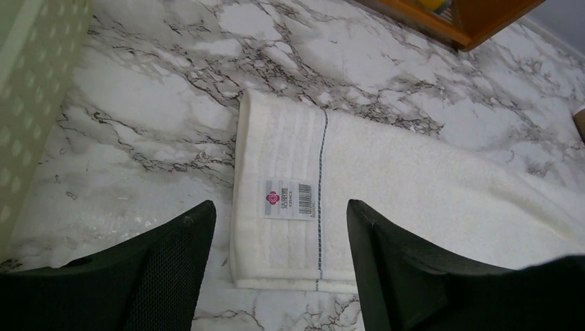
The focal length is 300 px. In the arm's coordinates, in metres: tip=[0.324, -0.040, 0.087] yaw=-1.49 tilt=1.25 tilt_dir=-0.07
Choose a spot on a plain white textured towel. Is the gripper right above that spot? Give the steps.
Plain white textured towel: pixel (504, 218)
Spot straight below the gripper: (239, 227)
Error right in the picture ≈ 0.320 m
Error up in the picture ≈ 0.028 m
Picture right, in the arm's axes = (cos(yaw), sin(yaw)) = (cos(-1.49), sin(-1.49)) = (0.081, -0.997)
Picture up, in the arm's axes = (-sin(yaw), cos(yaw)) = (0.997, 0.081)
Move = error right * picture right + error up * picture up = 0.320 * (0.081, -0.997) + 0.028 * (0.997, 0.081) = (0.054, -0.317) m
Goal = tip + move = (0.324, -0.040) + (0.054, -0.317) = (0.378, -0.357) m
Distance to move = sqrt(0.054^2 + (-0.317)^2) = 0.322 m
Lined up (within 0.02 m)? 0.322 >= 0.02, so no
